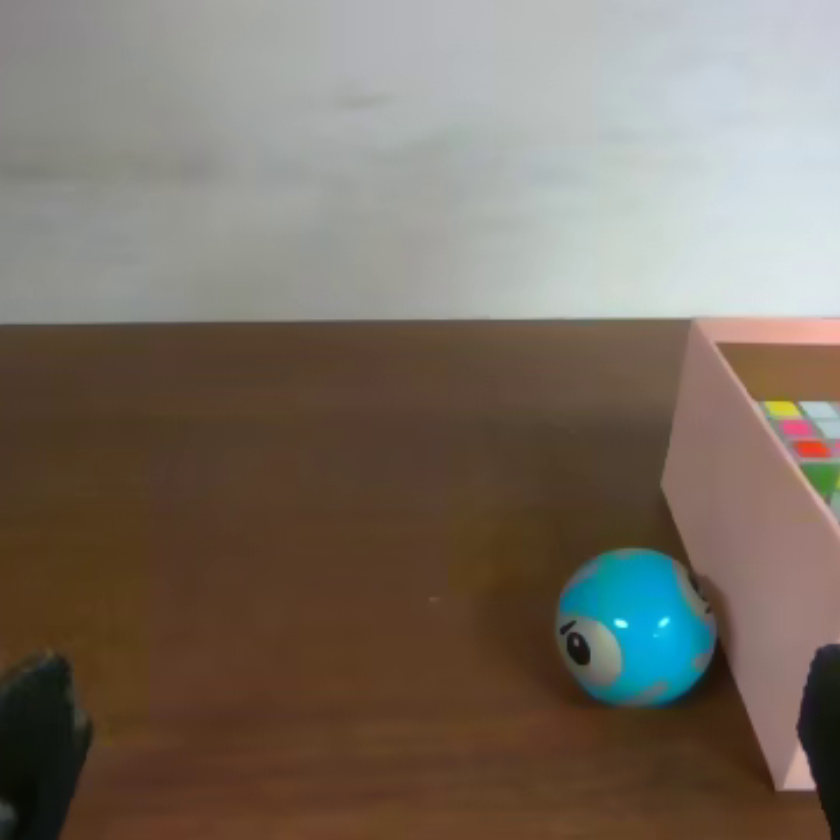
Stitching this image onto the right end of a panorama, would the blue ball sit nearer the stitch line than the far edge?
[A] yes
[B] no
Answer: B
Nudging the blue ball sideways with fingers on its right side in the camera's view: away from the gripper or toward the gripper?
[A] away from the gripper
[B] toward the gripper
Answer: B
